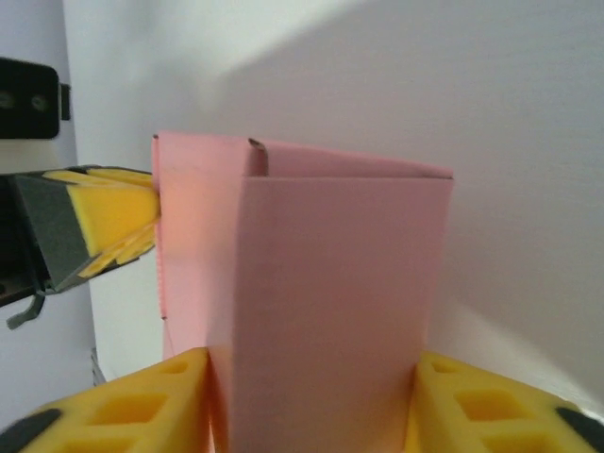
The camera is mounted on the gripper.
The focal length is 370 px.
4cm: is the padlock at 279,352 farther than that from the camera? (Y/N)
I can't see the padlock here.
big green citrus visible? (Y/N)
N
